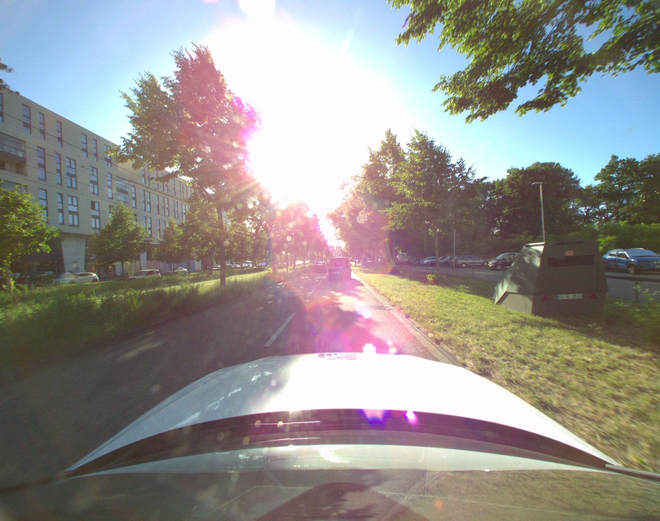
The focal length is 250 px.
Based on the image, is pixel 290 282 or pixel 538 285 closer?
pixel 538 285

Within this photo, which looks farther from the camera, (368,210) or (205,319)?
(368,210)

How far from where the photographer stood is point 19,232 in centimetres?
1286

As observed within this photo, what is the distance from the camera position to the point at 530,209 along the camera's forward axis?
53009 mm

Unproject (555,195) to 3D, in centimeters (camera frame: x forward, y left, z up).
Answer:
(5935, -5299, 1506)

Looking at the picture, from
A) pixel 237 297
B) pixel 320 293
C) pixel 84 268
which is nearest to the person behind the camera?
pixel 237 297

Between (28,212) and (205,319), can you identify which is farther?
(28,212)

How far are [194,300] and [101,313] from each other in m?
2.15

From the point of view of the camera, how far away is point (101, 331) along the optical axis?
4.76 meters

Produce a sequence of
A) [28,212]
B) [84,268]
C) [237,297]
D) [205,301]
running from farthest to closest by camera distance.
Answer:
1. [84,268]
2. [28,212]
3. [237,297]
4. [205,301]

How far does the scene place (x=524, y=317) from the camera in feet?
18.0

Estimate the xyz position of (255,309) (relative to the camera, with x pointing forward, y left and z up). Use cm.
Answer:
(808, 258, -163)

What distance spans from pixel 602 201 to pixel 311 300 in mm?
89367

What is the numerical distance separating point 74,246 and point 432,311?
55.0m

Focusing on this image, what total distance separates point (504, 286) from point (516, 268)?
0.73 meters

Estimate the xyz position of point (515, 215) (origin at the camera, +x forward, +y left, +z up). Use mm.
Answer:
(57546, -42100, 10140)

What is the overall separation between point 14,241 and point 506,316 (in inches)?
852

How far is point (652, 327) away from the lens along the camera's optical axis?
12.0 feet

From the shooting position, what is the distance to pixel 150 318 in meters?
5.98

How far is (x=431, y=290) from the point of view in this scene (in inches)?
405

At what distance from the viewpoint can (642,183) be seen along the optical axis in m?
53.7

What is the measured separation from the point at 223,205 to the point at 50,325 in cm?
742

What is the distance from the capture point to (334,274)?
18099 millimetres
